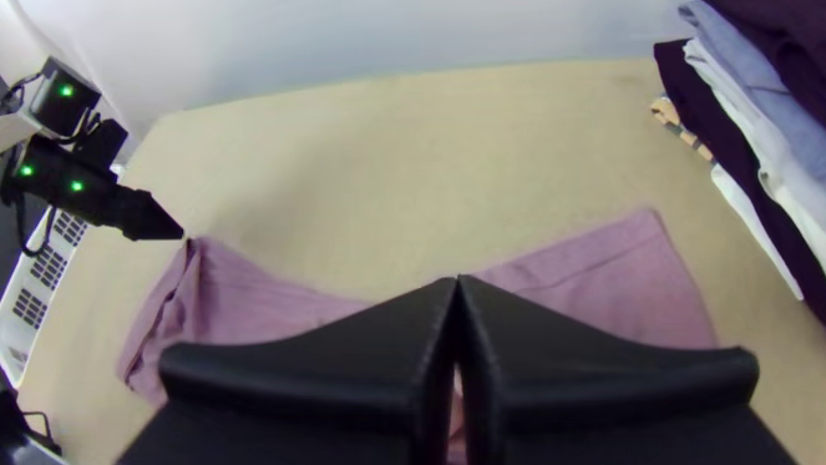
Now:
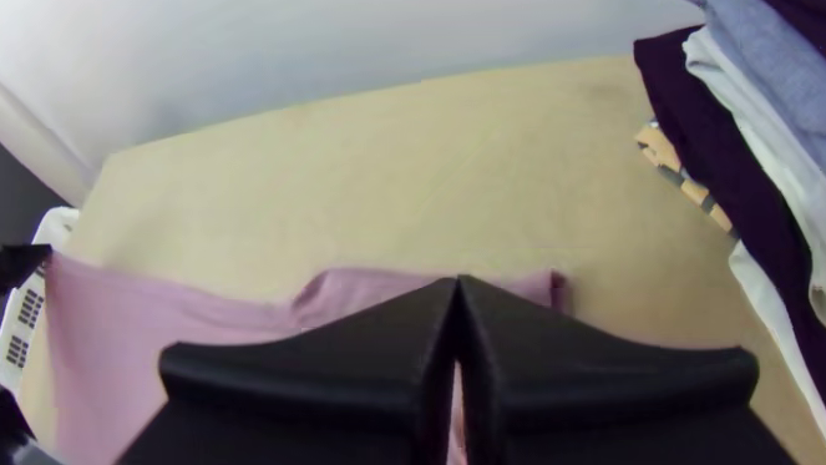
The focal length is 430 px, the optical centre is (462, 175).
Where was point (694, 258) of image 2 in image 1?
[689, 175]
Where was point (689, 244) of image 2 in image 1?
[686, 167]
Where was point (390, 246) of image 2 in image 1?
[485, 168]
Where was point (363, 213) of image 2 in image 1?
[459, 149]
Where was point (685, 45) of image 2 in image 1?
[685, 47]
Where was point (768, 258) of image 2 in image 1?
[733, 168]
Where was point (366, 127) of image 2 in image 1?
[453, 95]
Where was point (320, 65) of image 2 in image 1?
[396, 51]
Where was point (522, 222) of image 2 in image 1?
[579, 153]
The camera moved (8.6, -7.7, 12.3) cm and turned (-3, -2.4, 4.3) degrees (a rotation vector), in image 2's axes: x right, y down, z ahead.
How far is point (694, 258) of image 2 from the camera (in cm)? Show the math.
Same point in image 1: (689, 175)
Lens distortion: too large to triangulate
Estimated depth: about 20.3 cm
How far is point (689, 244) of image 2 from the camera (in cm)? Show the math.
Same point in image 1: (686, 167)
Lens distortion: too large to triangulate
Estimated depth: about 20.8 cm
